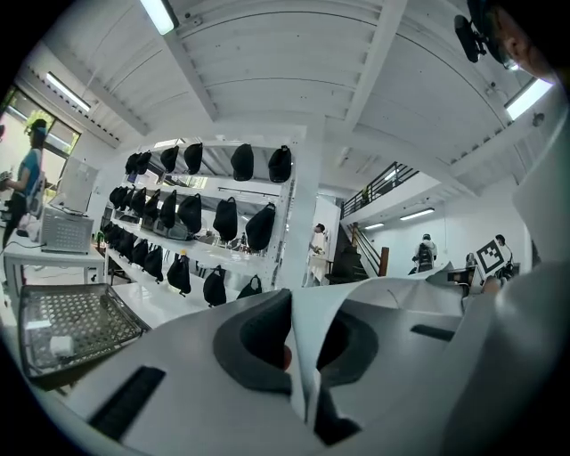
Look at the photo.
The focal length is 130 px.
1. is the spot at (352,175) more distant from the lens than the spot at (186,280)
Return a boolean.
true
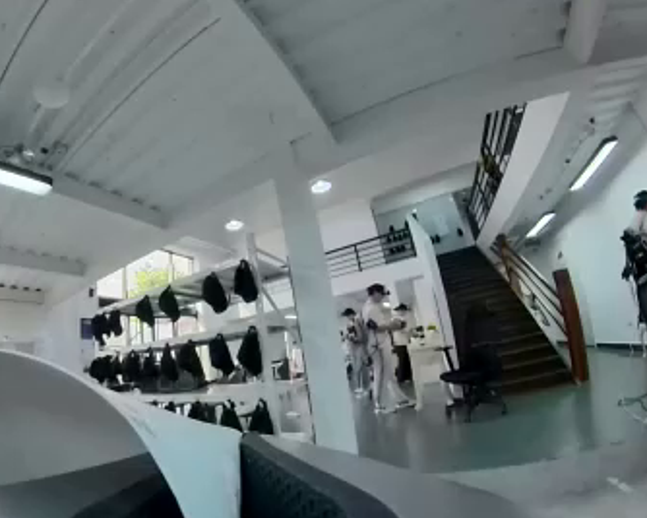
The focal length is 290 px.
2. is the spot at (458,55) more distant from the lens than the spot at (260,193)
Return a boolean.
false
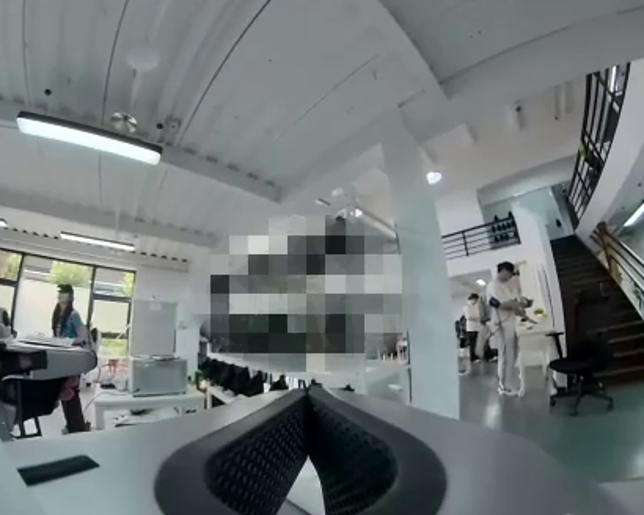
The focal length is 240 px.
3. is the spot at (490,178) more distant from the lens than the spot at (360,88)
Return a boolean.
true
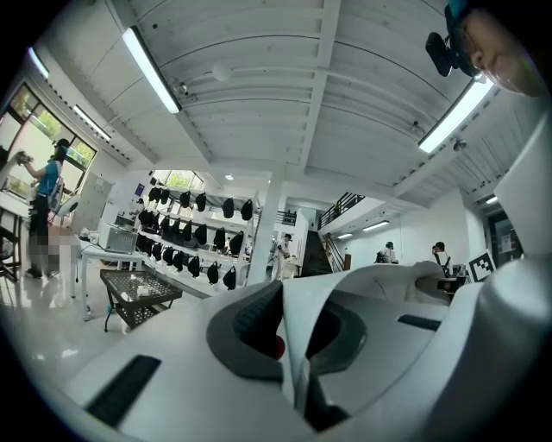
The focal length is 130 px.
4. is the spot at (336,123) more distant from the lens than the spot at (316,148)
Return a boolean.
false
